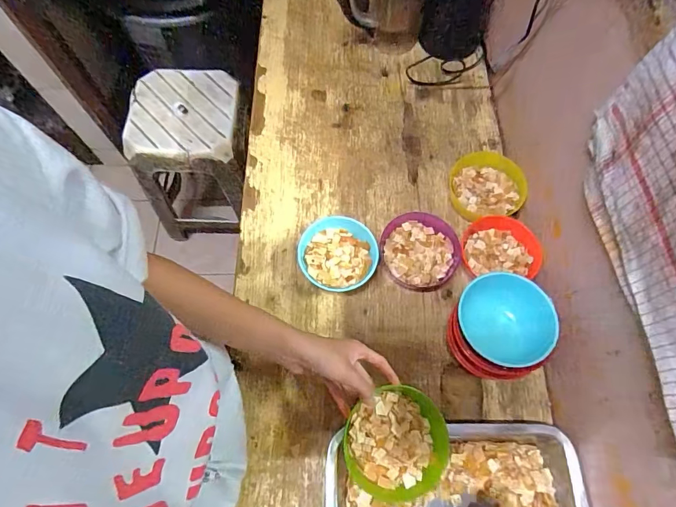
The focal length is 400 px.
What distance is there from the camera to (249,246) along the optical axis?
627mm

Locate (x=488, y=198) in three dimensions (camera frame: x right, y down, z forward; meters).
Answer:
(0.245, -0.090, 0.656)

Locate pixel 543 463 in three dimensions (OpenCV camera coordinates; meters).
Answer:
(0.262, 0.267, 0.513)

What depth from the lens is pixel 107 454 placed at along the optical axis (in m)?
0.244

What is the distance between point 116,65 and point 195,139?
1.293 feet

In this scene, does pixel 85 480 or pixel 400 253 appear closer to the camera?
pixel 85 480

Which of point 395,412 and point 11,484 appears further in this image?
point 395,412

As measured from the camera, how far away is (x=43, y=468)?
20.4 centimetres

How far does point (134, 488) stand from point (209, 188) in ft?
4.343

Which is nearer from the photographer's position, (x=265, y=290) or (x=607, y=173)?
(x=607, y=173)

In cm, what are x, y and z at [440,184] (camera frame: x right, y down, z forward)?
(17.0, -11.5, 67.2)

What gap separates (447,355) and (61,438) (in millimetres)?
461

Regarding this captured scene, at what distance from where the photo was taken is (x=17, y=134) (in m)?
0.239

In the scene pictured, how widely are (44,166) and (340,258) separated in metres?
0.401

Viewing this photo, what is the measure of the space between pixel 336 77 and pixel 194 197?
90.5 cm

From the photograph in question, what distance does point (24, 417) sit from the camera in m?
0.198

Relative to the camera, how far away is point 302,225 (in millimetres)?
649

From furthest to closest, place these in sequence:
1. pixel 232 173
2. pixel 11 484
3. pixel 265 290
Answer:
pixel 232 173, pixel 265 290, pixel 11 484

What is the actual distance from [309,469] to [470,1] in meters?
0.811

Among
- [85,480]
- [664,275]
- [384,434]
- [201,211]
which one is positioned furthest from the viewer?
[201,211]

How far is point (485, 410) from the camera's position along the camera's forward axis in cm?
54.4

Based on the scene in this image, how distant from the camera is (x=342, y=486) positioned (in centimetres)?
49.0

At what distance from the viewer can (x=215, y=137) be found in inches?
41.51
